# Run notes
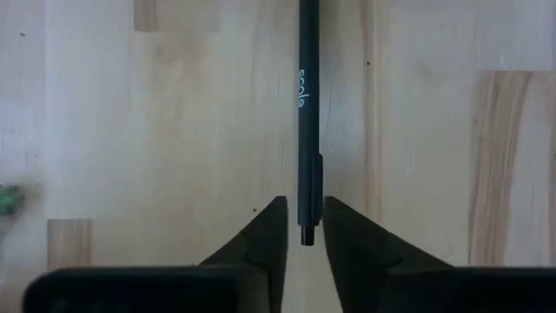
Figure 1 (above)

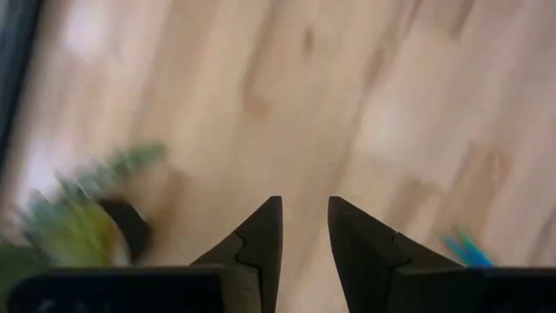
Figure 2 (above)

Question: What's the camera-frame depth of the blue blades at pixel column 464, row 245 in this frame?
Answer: 26 centimeters

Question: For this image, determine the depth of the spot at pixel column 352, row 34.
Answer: 26 centimeters

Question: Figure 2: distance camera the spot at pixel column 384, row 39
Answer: 26 centimeters

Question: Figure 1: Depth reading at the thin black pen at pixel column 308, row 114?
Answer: 13 centimeters

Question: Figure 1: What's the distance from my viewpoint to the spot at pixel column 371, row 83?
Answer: 15 centimeters

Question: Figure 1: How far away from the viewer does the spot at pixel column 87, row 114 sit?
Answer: 14 centimeters

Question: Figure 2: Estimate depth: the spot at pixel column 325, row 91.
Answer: 27 centimeters

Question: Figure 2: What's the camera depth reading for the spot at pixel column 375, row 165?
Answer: 27 centimeters

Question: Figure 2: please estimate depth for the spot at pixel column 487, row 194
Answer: 26 centimeters

